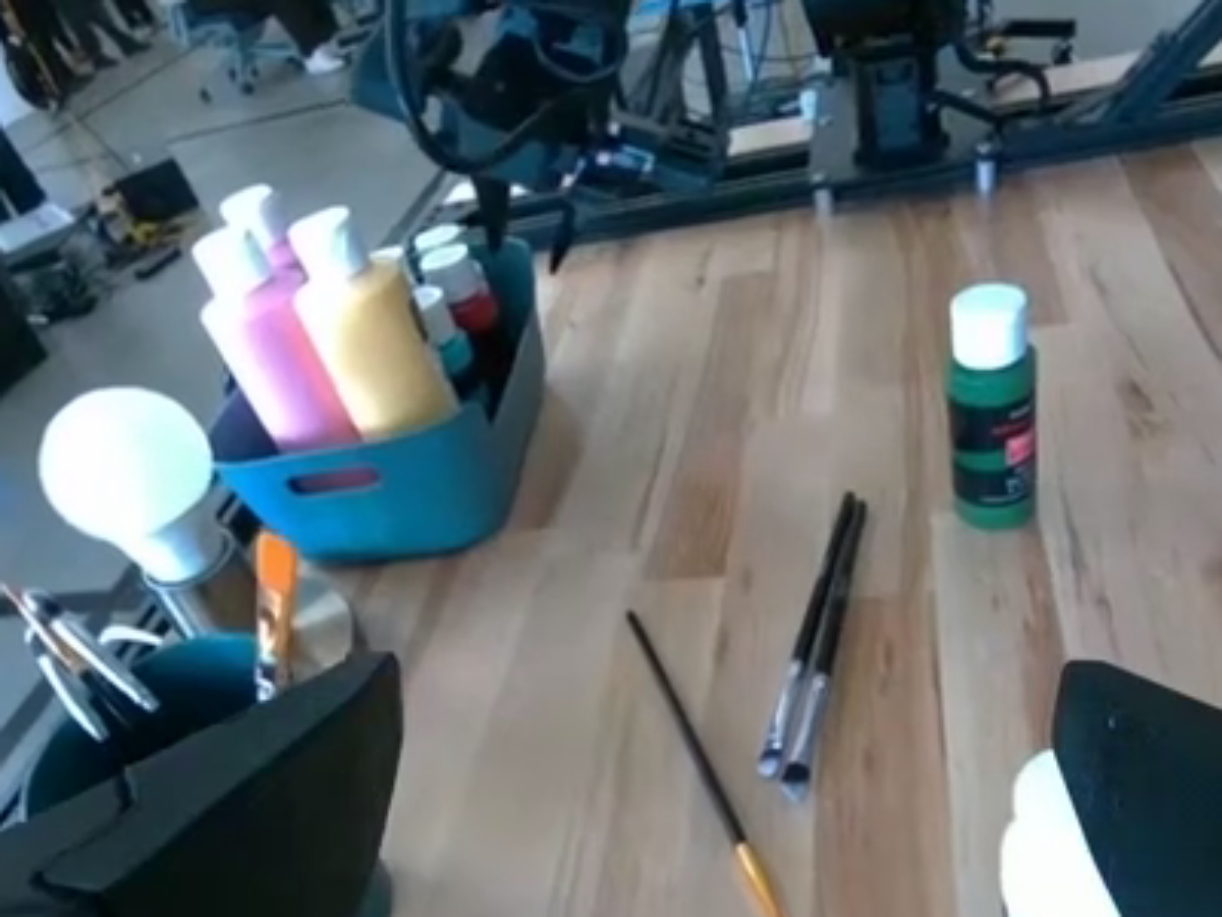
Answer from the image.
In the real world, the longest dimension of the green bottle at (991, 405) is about 0.101 metres.
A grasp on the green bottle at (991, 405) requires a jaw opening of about 0.032 metres.
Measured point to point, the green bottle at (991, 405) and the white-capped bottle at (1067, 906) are 0.212 metres apart.
